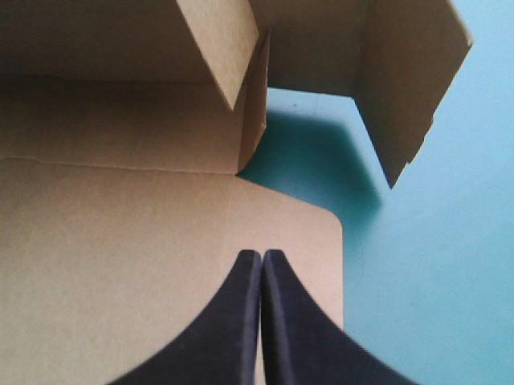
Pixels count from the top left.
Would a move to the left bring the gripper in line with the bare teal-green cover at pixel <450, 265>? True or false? False
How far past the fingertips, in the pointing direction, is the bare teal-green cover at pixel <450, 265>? Still 0.163 m.
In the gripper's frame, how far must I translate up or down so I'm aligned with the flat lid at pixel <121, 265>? Go 0.107 m down.
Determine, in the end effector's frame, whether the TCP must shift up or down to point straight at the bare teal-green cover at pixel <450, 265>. Go down.
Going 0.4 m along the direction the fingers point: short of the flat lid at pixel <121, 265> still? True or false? False
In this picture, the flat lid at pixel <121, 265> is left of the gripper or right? It's left for the flat lid at pixel <121, 265>.
